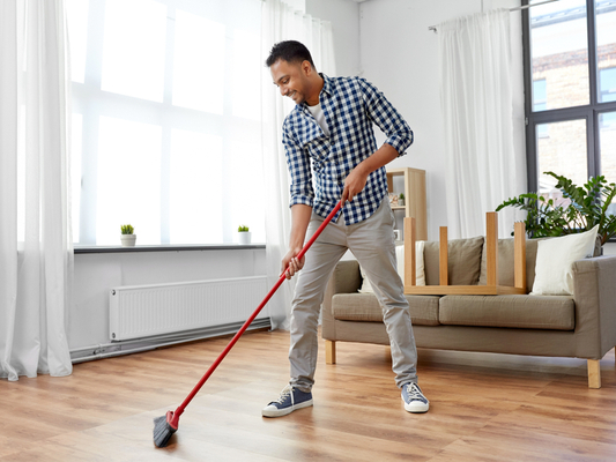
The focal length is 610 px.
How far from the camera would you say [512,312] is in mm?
2587

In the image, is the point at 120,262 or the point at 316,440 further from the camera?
the point at 120,262

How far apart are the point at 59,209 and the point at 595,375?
8.67 feet

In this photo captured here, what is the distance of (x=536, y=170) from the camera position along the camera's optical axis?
500 centimetres

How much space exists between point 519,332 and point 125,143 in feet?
8.69

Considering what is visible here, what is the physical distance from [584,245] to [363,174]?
1334mm

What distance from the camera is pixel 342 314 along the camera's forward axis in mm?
3088

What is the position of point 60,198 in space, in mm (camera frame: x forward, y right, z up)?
(3198, -1285, 171)

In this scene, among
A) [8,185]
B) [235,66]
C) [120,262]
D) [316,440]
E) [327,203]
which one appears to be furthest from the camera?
[235,66]

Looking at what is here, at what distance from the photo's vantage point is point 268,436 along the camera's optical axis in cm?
190

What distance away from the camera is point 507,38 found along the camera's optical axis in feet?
15.7

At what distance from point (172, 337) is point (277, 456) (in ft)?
7.81

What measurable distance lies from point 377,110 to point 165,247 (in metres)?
2.15

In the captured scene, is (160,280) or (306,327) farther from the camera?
(160,280)

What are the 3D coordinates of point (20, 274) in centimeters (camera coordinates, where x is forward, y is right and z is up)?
(308, -144, -22)

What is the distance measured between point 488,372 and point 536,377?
0.71ft

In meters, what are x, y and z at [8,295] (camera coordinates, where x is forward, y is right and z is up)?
(2.98, -1.45, -0.31)

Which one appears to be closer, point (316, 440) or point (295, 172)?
point (316, 440)

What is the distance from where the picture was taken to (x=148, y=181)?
13.3 feet

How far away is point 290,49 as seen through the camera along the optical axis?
6.72 feet

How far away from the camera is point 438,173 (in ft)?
17.2

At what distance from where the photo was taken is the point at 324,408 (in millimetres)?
2210

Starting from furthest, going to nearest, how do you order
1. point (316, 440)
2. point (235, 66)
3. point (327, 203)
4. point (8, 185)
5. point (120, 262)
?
point (235, 66)
point (120, 262)
point (8, 185)
point (327, 203)
point (316, 440)
